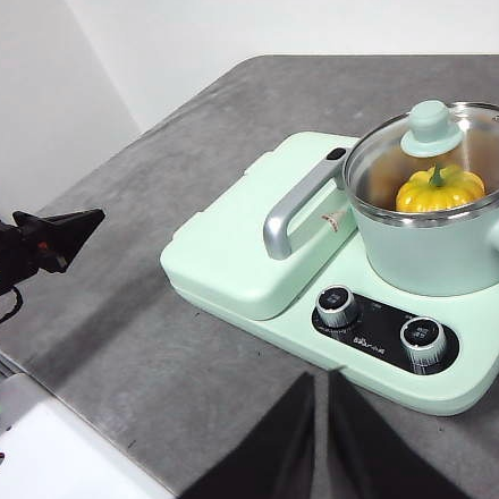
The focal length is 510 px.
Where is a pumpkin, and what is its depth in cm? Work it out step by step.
Pixel: (440, 192)
Edge pixels: (397, 192), (483, 183)
Size in pixels = √((483 - 397)² + (192 - 183)²) = 86 px
Physical size ≈ 7.6 cm
Depth = focal length × physical size / size in pixels = 510 × 7.6 / 86 = 45.1 cm
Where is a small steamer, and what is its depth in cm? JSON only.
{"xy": [446, 251], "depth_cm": 38.9}
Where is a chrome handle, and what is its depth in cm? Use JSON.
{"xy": [293, 212], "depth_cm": 45.9}
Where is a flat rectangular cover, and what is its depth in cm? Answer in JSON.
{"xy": [231, 246], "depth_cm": 50.9}
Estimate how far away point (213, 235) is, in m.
0.534
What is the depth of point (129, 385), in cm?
53.7
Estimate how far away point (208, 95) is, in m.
1.043
